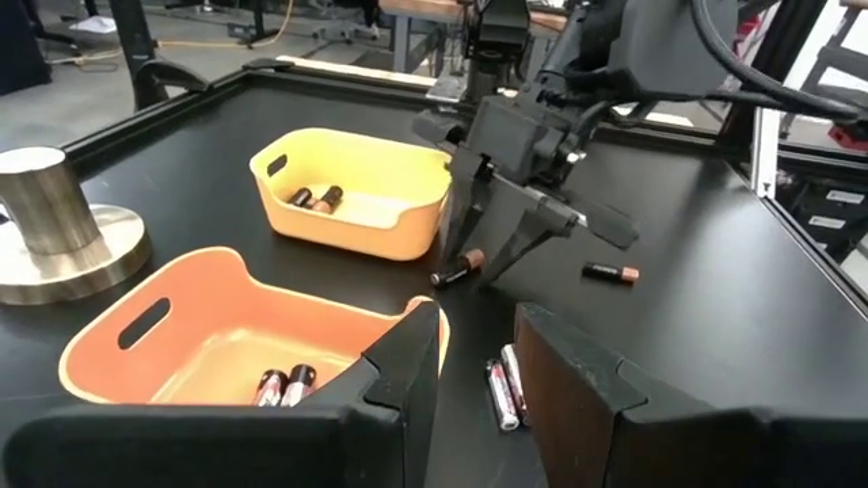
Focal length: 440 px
- the orange tray at <204, 332> left/right of gripper: left
- the yellow tray at <361, 199> left/right of gripper: left
- the yellow tray at <361, 199> ahead of fingertips along the tool axis: 327 mm
- the orange tray at <204, 332> depth along approach from the fingertips: 138 mm
